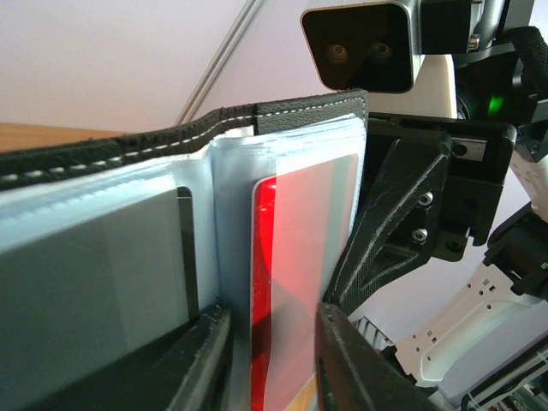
Q1. If I'm looking through this camera, how far away is the red card at pixel [265, 240]?
A1. 8.4cm

Q2. If I'm looking through this camera, how far away is point [169, 155]?
A2. 6.8cm

Q3. If I'm looking through this camera, how far away is point [466, 22]?
A3. 11.7cm

Q4. If I'm looking through this camera, how far away is point [460, 26]?
A4. 11.9cm

